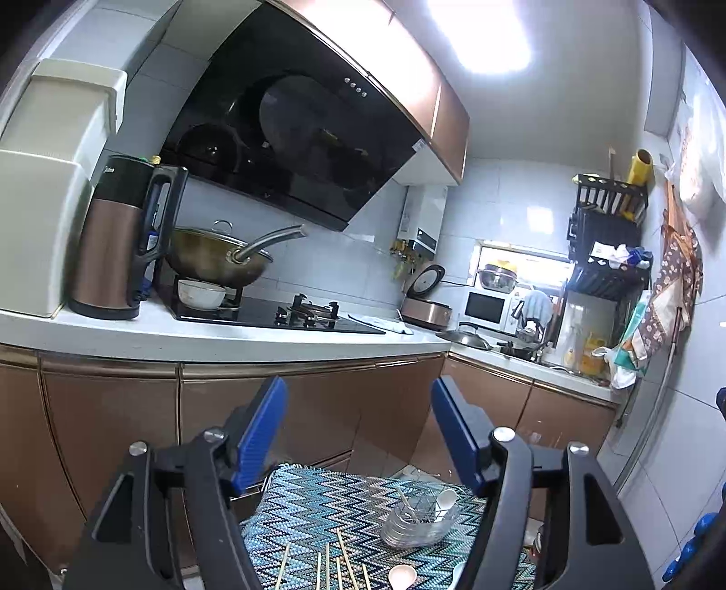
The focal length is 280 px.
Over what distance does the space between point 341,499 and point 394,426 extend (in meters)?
0.551

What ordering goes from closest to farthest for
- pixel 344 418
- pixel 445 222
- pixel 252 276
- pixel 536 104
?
pixel 252 276, pixel 344 418, pixel 536 104, pixel 445 222

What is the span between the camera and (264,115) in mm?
595

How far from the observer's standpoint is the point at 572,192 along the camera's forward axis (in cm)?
138.1

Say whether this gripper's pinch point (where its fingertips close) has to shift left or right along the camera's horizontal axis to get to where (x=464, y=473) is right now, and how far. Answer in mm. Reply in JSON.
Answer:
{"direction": "right", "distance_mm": 35}

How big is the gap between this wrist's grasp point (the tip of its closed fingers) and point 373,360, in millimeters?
694

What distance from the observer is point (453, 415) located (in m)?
0.092

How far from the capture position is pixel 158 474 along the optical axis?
0.197ft

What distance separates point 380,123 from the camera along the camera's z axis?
0.873m

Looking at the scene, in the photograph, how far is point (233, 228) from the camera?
0.950 meters

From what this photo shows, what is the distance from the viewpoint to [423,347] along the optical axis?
1.033m

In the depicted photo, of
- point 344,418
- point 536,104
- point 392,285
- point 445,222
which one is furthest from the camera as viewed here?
point 445,222

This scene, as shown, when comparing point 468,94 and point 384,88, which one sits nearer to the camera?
point 384,88

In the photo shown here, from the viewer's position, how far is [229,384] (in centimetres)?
46.0

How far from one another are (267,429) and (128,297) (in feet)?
1.366

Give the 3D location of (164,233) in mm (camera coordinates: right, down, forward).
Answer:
(-300, -110, 341)

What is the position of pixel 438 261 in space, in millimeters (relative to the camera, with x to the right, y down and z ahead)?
(574, -319, 1954)

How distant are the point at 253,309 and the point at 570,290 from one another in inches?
67.68

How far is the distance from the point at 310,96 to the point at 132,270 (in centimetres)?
69.5

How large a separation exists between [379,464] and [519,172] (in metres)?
2.060

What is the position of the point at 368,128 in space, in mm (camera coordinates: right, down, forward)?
(33, -642, 862)

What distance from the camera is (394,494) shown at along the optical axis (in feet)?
1.893

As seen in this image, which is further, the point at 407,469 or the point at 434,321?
the point at 434,321

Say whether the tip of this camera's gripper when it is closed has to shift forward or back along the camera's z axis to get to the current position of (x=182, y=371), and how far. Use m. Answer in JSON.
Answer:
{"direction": "forward", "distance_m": 0.255}

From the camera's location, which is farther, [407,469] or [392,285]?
[392,285]

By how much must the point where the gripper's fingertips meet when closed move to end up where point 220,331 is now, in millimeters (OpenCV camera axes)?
(-253, 13, 331)

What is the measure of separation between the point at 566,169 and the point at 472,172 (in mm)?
766
